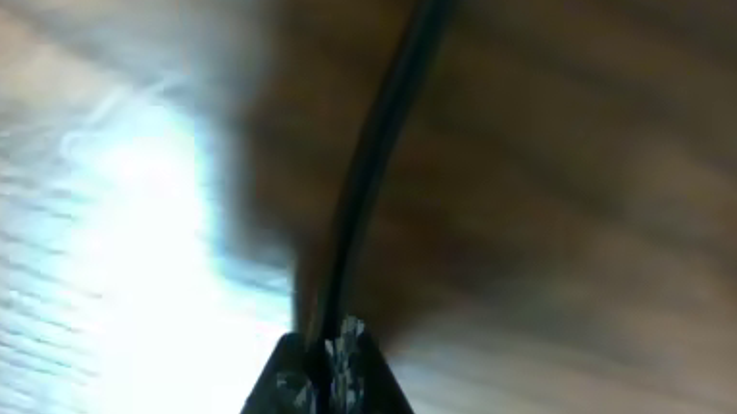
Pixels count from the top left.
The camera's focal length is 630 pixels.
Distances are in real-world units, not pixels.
### How far is the spot at pixel (447,79) to the spot at pixel (91,391)? Roughly is fine.
Approx. 3 inches

### The spot at pixel (79,128) to the spot at pixel (56,388), how far? Roughly is fine.
Approx. 2 inches

### Identify whichever of the spot at pixel (56,388) and the spot at pixel (66,18) lies farther from the camera.
The spot at pixel (56,388)

### Where along the depth axis is the spot at pixel (447,79), counting from the camera? Roughly is fine.
Approx. 3 inches

### Is the spot at pixel (183,201) nearer than 2 inches to the camera or not? Write 1 for yes and 0 for no.
0

### Please estimate how far the spot at pixel (183,201) lies from the spot at pixel (724,133). Roughly is fine.
Approx. 3 inches

